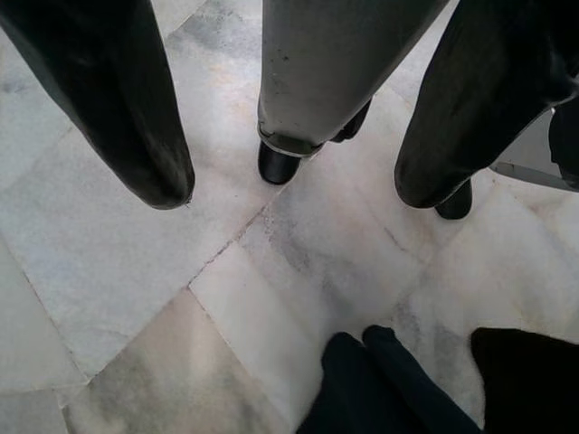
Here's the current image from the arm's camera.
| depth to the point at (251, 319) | 59 cm |
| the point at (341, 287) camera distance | 60 cm |
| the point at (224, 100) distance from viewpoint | 60 cm |
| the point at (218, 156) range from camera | 60 cm |
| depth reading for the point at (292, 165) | 56 cm |
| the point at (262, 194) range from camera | 60 cm |
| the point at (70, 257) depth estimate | 58 cm |
